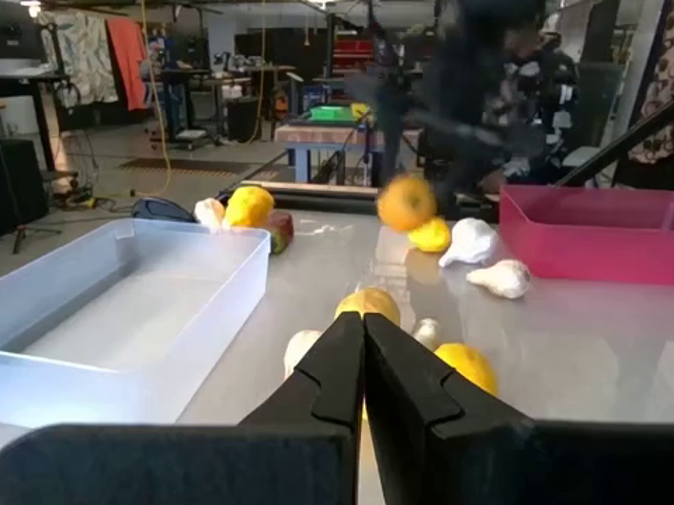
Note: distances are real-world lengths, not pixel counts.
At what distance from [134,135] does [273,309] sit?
4841mm

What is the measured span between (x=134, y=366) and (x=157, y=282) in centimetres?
15.4

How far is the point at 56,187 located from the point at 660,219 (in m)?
4.07

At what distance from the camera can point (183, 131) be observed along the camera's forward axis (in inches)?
188.56

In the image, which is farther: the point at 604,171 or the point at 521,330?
the point at 604,171

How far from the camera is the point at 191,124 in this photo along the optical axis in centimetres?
479.4

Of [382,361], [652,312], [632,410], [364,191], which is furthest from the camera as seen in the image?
[364,191]

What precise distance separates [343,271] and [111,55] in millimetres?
4611

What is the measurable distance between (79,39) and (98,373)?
465.0 centimetres

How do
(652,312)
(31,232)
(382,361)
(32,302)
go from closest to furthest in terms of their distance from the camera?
(382,361), (32,302), (652,312), (31,232)

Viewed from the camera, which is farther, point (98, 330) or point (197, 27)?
point (197, 27)

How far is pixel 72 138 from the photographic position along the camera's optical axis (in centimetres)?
439.7

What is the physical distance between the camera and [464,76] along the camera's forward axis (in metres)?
0.38

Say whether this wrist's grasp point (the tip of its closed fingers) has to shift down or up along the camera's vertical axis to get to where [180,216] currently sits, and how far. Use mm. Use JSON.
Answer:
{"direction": "up", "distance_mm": 72}

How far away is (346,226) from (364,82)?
12.34 inches

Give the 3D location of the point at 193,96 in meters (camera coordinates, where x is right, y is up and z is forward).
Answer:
(-1.505, 1.632, 4.704)

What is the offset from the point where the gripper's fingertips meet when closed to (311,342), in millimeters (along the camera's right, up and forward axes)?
(-27, -47, 226)

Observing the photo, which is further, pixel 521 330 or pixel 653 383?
pixel 521 330

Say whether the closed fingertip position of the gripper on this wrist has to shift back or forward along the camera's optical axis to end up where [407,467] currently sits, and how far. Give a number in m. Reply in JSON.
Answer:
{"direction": "back", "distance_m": 0.041}

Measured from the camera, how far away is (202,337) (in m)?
0.34

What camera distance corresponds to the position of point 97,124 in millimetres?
4415

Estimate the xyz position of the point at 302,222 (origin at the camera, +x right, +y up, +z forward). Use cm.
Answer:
(-5.4, 4.7, 70.6)

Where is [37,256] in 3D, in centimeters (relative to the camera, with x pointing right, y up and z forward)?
(-182.1, -2.1, 269.0)

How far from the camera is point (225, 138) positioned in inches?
194.76

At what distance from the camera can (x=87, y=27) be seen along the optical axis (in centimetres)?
395.7

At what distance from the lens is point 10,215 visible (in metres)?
3.05

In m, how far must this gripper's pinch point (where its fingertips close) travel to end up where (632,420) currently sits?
0.31
